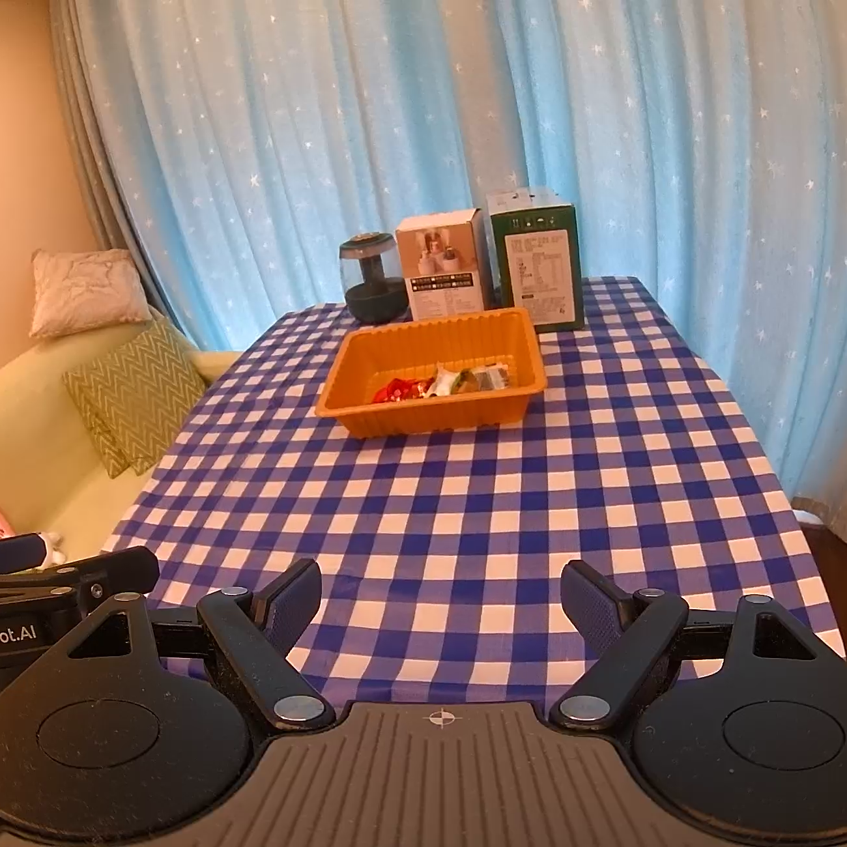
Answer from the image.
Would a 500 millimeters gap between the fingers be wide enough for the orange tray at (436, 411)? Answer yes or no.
Yes.

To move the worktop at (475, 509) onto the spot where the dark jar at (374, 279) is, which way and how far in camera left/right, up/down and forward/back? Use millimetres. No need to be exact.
left 164, up 394, forward 416

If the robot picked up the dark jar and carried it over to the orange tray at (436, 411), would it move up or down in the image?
down

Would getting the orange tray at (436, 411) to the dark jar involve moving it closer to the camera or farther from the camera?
farther

